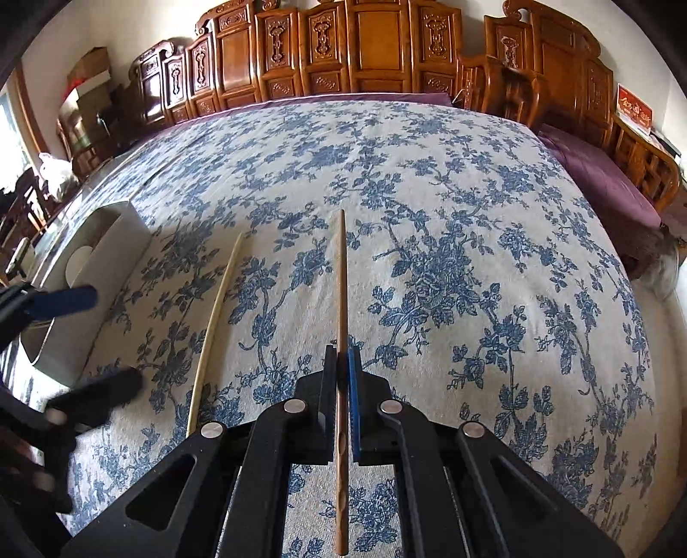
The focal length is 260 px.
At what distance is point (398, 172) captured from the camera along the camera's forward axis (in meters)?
0.255

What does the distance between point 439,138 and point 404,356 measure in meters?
0.316

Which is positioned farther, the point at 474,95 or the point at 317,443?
the point at 474,95

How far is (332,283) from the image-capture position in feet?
0.587

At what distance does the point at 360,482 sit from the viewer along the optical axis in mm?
106

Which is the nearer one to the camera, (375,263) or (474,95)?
(375,263)

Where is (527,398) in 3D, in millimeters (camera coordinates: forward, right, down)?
(118, 109, 63)

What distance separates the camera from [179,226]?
0.803 ft

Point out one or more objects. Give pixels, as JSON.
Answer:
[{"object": "brown chopstick", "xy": [341, 292]}]

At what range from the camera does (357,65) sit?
0.807 m

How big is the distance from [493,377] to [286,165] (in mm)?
300

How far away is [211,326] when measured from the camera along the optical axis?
0.164 metres

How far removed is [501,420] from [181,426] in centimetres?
18.9

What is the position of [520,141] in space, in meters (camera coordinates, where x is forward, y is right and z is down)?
(0.315, 0.298, -0.248)

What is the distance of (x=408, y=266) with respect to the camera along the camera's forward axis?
181mm

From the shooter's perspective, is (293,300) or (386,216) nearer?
(293,300)

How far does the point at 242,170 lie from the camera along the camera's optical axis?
0.976 ft

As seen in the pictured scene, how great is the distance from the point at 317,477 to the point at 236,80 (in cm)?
149.5
